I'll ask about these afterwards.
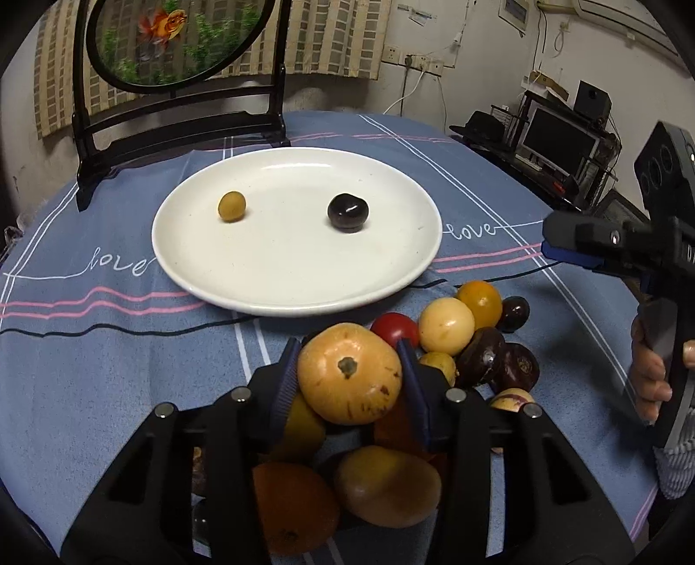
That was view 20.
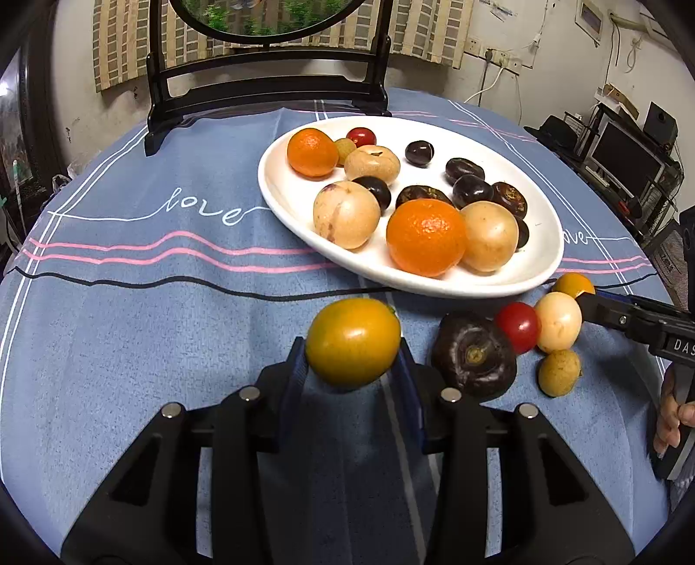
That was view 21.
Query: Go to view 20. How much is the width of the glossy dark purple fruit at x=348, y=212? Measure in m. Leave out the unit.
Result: 0.03
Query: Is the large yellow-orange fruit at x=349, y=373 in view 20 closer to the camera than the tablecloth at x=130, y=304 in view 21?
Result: yes
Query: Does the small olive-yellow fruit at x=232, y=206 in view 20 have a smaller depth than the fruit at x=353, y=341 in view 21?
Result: no
